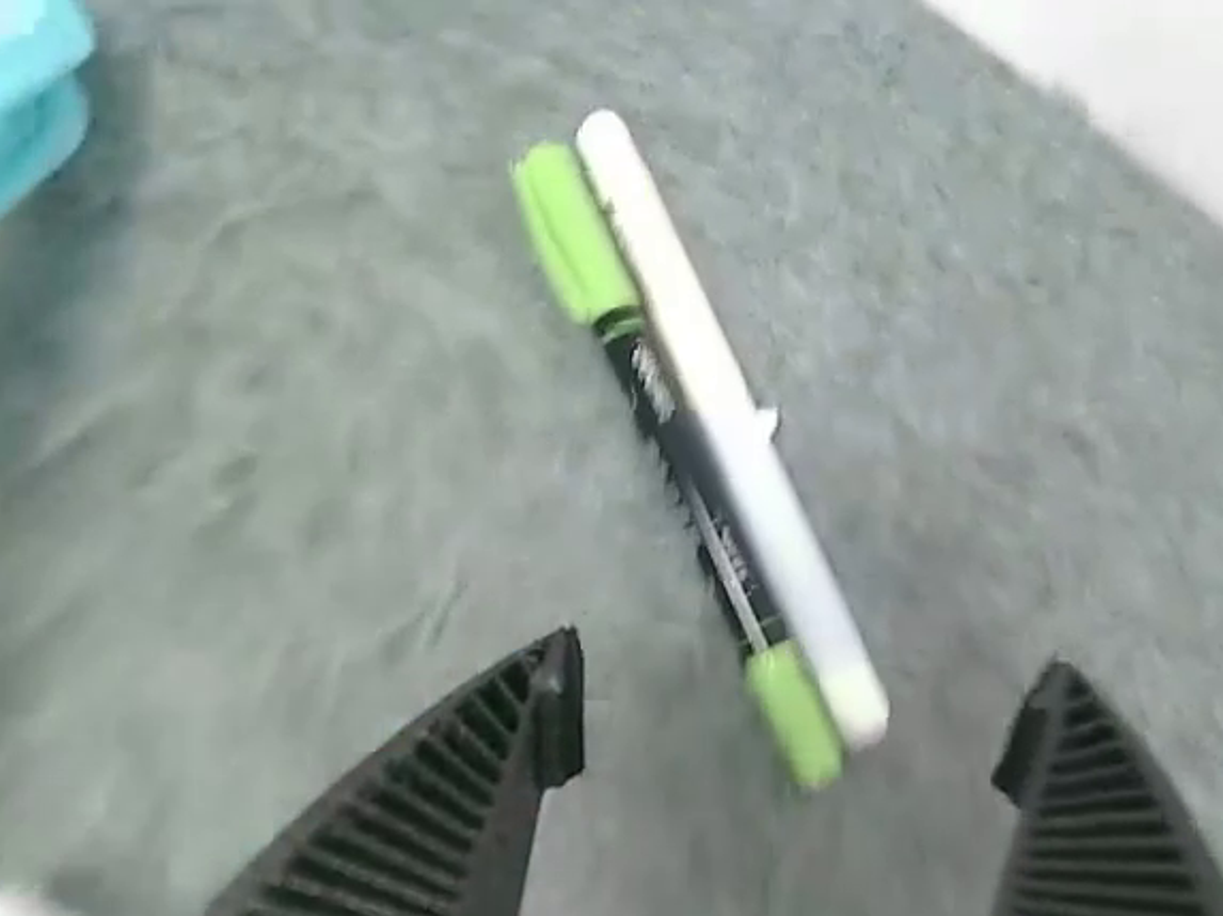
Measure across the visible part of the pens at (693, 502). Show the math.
Actual size ≈ 14.8 cm
Opposite edges: (531, 153), (824, 782)
Size in pixels = sqrt((824 - 531)^2 + (782 - 153)^2) = 694 px
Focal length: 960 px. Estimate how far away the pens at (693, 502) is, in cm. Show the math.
Distance = focal length * actual size / size in pixels = 960 * 14.8 / 694 = 20.5 cm
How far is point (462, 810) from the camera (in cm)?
9.8
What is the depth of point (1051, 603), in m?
0.225
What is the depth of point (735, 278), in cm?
22.9
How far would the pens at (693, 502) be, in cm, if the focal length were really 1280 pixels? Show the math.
Distance = focal length * actual size / size in pixels = 1280 * 14.8 / 694 = 27.3 cm
